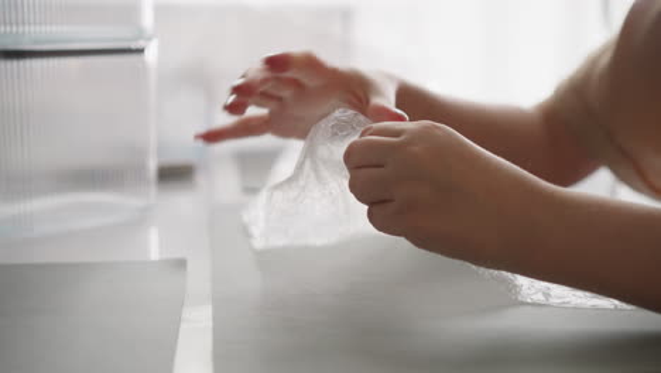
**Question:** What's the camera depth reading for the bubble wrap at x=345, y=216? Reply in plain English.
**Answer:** I'd estimate 959 mm.

